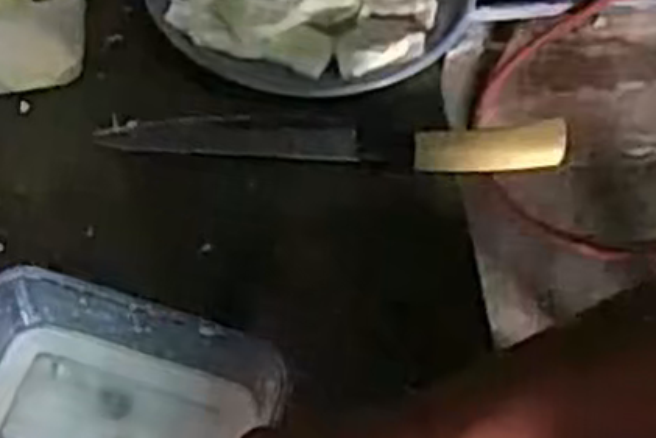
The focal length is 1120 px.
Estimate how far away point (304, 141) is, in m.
0.68
